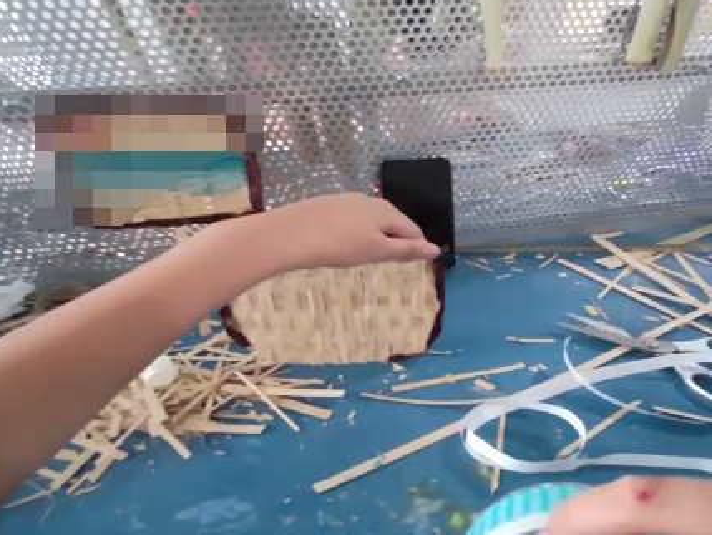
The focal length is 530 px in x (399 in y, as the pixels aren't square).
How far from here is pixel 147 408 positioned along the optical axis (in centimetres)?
42.5

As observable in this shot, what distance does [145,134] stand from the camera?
506 millimetres

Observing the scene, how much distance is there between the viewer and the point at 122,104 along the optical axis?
503mm

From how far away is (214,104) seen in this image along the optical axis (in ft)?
1.705

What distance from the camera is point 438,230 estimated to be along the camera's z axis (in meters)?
0.581

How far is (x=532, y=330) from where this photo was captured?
0.469m

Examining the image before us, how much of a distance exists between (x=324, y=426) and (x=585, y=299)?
11.80 inches

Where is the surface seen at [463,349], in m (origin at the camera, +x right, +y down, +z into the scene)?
(0.098, 0.097, 0.458)

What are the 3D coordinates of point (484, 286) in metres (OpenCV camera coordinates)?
(0.142, 0.028, 0.558)

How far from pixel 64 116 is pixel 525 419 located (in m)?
0.506

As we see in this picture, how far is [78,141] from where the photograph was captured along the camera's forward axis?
49.4 cm

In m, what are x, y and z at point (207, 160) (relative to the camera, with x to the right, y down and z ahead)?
(-0.133, -0.130, 0.511)

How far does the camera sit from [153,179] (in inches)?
19.83

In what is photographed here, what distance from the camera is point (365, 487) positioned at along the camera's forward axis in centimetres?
33.9
